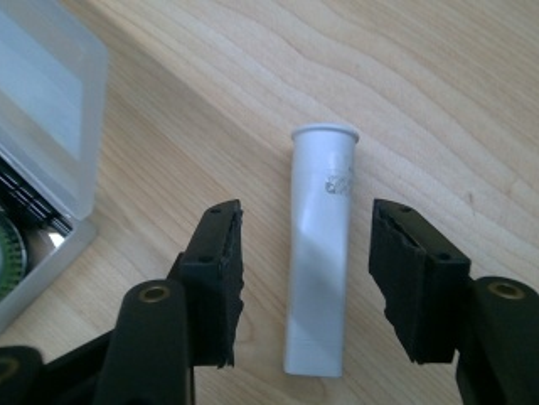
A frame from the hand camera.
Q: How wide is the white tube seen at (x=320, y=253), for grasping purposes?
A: roughly 20 mm
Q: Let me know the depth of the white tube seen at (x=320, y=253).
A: roughly 130 mm
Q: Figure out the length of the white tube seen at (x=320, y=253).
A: roughly 87 mm
